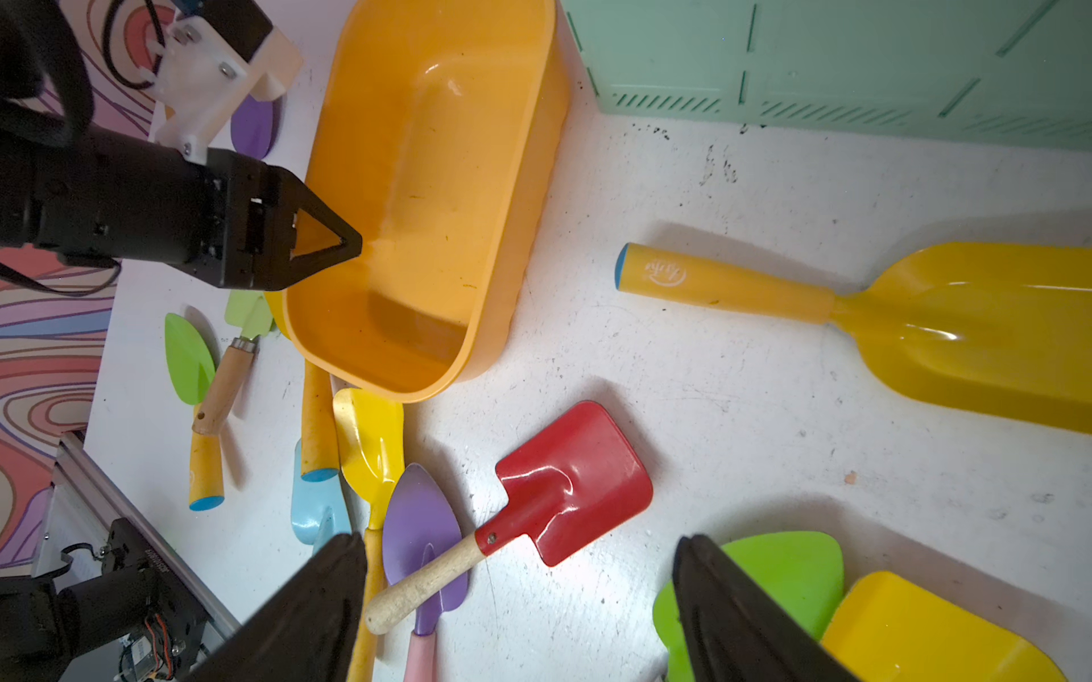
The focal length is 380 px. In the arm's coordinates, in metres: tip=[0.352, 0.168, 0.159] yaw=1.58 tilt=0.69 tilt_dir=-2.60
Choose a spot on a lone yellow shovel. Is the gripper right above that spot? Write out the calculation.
Lone yellow shovel: at (957, 336)
Spot straight below the gripper: (623, 463)
Error right in the picture ≈ 0.149 m
Error up in the picture ≈ 0.062 m
Picture right, in the arm's axes = (cos(yaw), sin(yaw)) = (cos(1.58), sin(1.58)) = (-0.009, 1.000)
Picture up, in the arm's axes = (-sin(yaw), cos(yaw)) = (-1.000, -0.009)
Move = error right × picture right + error up × picture up = 0.149 × (-0.009, 1.000) + 0.062 × (-1.000, -0.009) = (-0.063, 0.148) m
Target = tip + move = (0.352, 0.168) + (-0.063, 0.148) = (0.289, 0.316) m
Length of the move = √((-0.063)² + 0.148²) = 0.161 m
Lined up (within 0.02 m)? 0.161 ≥ 0.02, so no
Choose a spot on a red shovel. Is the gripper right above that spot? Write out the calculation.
Red shovel: at (573, 479)
Spot straight below the gripper: (623, 463)
Error right in the picture ≈ -0.031 m
Error up in the picture ≈ -0.013 m
Picture right, in the arm's axes = (cos(yaw), sin(yaw)) = (cos(1.58), sin(1.58)) = (-0.009, 1.000)
Picture up, in the arm's axes = (-sin(yaw), cos(yaw)) = (-1.000, -0.009)
Move = error right × picture right + error up × picture up = -0.031 × (-0.009, 1.000) + (-0.013) × (-1.000, -0.009) = (0.013, -0.031) m
Target = tip + move = (0.352, 0.168) + (0.013, -0.031) = (0.365, 0.137) m
Length of the move = √(0.013² + (-0.031)²) = 0.034 m
Lined up (within 0.02 m)? 0.034 ≥ 0.02, so no
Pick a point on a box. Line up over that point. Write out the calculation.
Box: at (532, 207)
Spot straight below the gripper: (623, 463)
Error right in the picture ≈ -0.050 m
Error up in the picture ≈ 0.143 m
Picture right, in the arm's axes = (cos(yaw), sin(yaw)) = (cos(1.58), sin(1.58)) = (-0.009, 1.000)
Picture up, in the arm's axes = (-sin(yaw), cos(yaw)) = (-1.000, -0.009)
Move = error right × picture right + error up × picture up = -0.050 × (-0.009, 1.000) + 0.143 × (-1.000, -0.009) = (-0.143, -0.051) m
Target = tip + move = (0.352, 0.168) + (-0.143, -0.051) = (0.209, 0.117) m
Length of the move = √((-0.143)² + (-0.051)²) = 0.152 m
Lined up already (within 0.02 m)? 0.152 ≥ 0.02, so no
